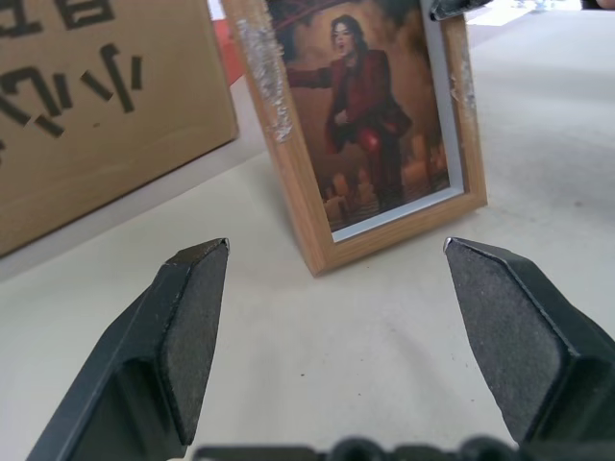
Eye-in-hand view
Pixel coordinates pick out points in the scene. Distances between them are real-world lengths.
Straight-line distance, pixel [595, 216] to pixel [563, 379]: 191 mm.
In this photo, of pixel [563, 379] and pixel [192, 50], the more distant one is pixel [192, 50].
The estimated distance from pixel [458, 191] to pixel [161, 205] is 211 mm.
